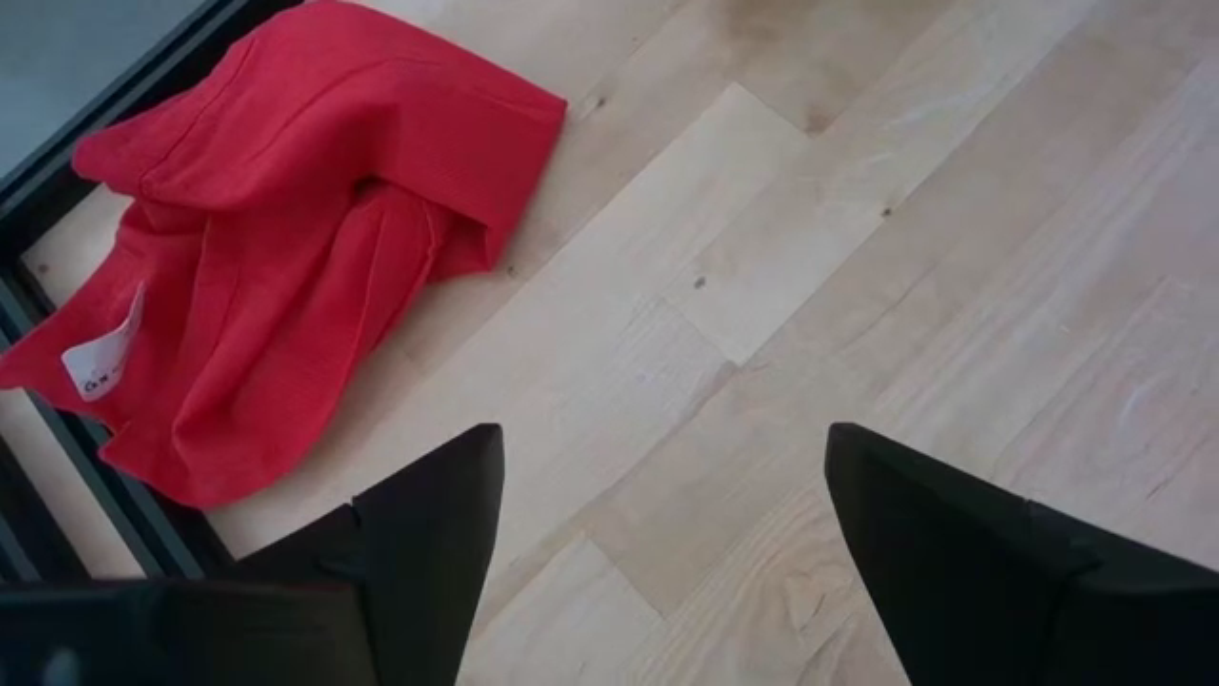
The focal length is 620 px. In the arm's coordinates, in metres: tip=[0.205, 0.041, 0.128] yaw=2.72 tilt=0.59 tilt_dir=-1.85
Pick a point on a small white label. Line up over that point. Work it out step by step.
Small white label: pixel (96, 361)
Spot straight below the gripper: (674, 478)
Gap right in the image ≈ -0.238 m
Gap up in the image ≈ 0.047 m
Image right, in the arm's axes = (cos(yaw), sin(yaw)) = (cos(2.72), sin(2.72)) = (-0.912, 0.409)
Image up, in the arm's axes = (-sin(yaw), cos(yaw)) = (-0.409, -0.912)
Move = gap right * image right + gap up * image up = -0.238 * (-0.912, 0.409) + 0.047 * (-0.409, -0.912) = (0.198, -0.140) m
New position = tip + move = (0.205, 0.041) + (0.198, -0.140) = (0.403, -0.099) m
Distance to move = sqrt(0.198^2 + (-0.140)^2) = 0.242 m
Lined up to begin with (within 0.02 m)? 0.242 >= 0.02, so no
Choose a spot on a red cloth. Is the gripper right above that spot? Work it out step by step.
Red cloth: pixel (332, 174)
Spot straight below the gripper: (674, 478)
Gap right in the image ≈ -0.137 m
Gap up in the image ≈ 0.122 m
Image right, in the arm's axes = (cos(yaw), sin(yaw)) = (cos(2.72), sin(2.72)) = (-0.912, 0.409)
Image up, in the arm's axes = (-sin(yaw), cos(yaw)) = (-0.409, -0.912)
Move = gap right * image right + gap up * image up = -0.137 * (-0.912, 0.409) + 0.122 * (-0.409, -0.912) = (0.075, -0.167) m
New position = tip + move = (0.205, 0.041) + (0.075, -0.167) = (0.280, -0.126) m
Distance to move = sqrt(0.075^2 + (-0.167)^2) = 0.183 m
Lined up (within 0.02 m)? 0.183 >= 0.02, so no
